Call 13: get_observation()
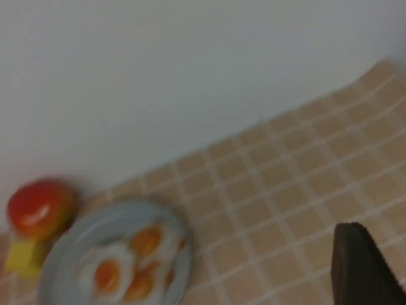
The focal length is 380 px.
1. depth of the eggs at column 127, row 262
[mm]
457 mm
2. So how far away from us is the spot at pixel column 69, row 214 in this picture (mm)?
518 mm
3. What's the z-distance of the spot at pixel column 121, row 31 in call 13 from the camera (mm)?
416 mm
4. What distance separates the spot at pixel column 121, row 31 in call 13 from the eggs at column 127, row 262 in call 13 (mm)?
259 mm
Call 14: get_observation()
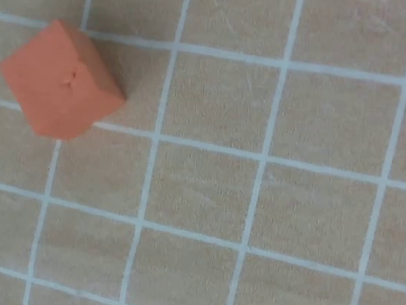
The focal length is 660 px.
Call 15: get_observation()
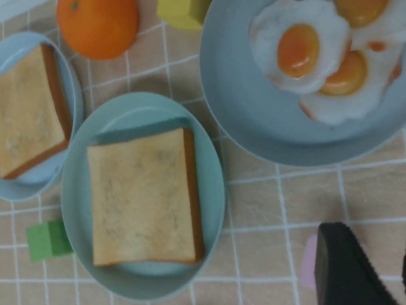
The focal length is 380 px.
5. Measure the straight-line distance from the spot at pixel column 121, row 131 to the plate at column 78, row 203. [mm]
90 mm
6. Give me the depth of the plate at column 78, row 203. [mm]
412 mm
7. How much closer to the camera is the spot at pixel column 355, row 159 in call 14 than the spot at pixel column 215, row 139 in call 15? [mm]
60 mm
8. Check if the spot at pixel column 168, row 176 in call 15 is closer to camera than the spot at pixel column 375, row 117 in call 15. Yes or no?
No
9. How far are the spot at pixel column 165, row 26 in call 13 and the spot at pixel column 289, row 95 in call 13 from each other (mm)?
201 mm
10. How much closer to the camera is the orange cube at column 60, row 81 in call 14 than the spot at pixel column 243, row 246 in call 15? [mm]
43 mm
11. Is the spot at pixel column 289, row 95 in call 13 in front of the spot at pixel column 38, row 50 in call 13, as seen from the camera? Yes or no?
No
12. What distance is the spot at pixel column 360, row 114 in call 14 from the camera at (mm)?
283 mm
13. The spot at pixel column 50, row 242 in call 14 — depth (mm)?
310 mm
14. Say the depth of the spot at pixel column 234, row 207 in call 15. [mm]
327 mm
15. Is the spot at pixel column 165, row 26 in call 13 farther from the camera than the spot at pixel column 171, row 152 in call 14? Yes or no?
Yes
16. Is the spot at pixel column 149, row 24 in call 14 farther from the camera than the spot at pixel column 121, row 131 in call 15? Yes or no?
No
